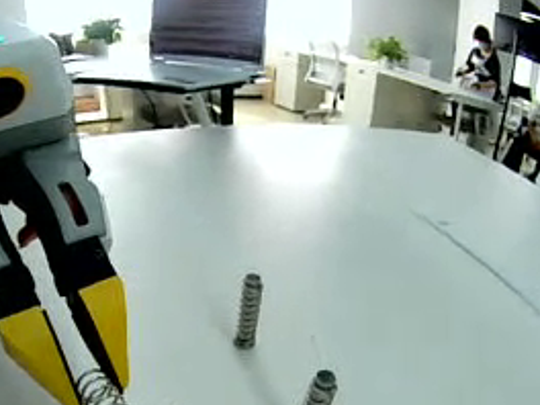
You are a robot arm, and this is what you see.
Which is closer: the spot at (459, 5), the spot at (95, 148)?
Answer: spot at (95, 148)
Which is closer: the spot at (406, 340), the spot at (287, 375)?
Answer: spot at (287, 375)
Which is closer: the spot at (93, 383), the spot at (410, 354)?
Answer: spot at (93, 383)
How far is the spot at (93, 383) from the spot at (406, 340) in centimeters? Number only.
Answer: 27.2
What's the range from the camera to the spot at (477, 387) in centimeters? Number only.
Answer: 30.5
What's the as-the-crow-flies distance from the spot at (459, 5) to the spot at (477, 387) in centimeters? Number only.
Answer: 538.3
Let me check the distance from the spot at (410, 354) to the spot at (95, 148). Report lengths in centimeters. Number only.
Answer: 60.7
